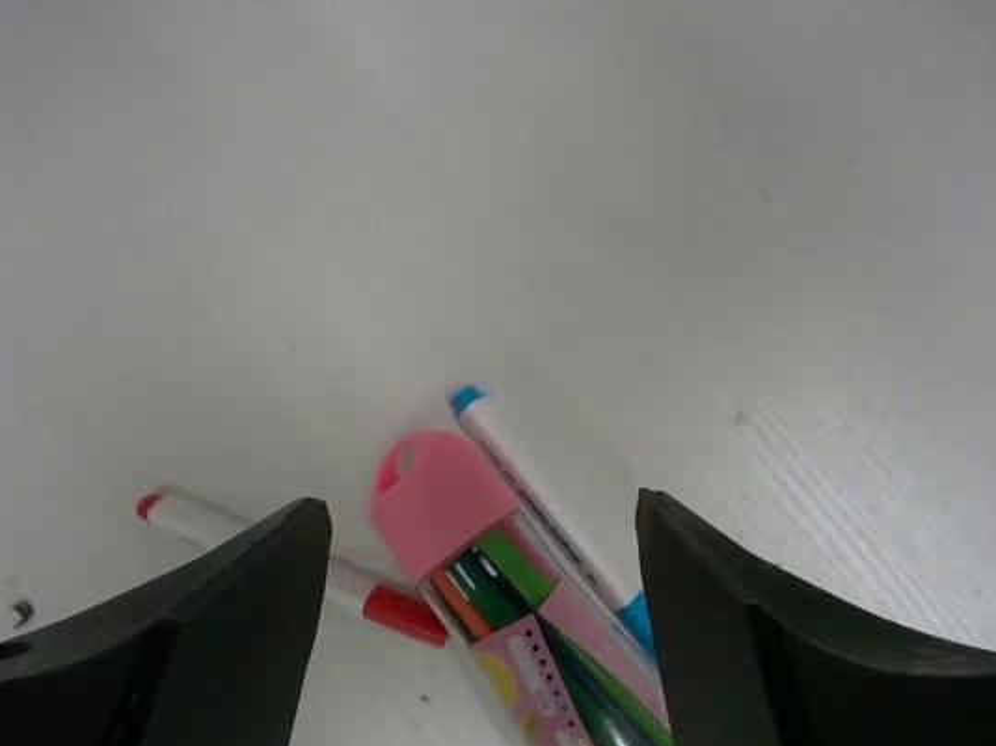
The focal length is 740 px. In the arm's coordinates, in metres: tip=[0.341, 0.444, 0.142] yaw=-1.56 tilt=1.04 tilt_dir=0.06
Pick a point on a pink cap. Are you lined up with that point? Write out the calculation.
Pink cap: at (440, 495)
Going straight down, the gripper lands at: (514, 519)
Error right in the image ~ -0.022 m
Error up in the image ~ 0.007 m
Image right, in the arm's axes = (cos(yaw), sin(yaw)) = (cos(-1.56), sin(-1.56)) = (0.011, -1.000)
Image up, in the arm's axes = (-sin(yaw), cos(yaw)) = (1.000, 0.011)
Move = error right * image right + error up * image up = -0.022 * (0.011, -1.000) + 0.007 * (1.000, 0.011) = (0.007, 0.022) m
Goal = tip + move = (0.341, 0.444) + (0.007, 0.022) = (0.348, 0.466) m
Length of the move = sqrt(0.007**2 + 0.022**2) = 0.023 m
Lined up (within 0.02 m)? 0.023 >= 0.02, so no
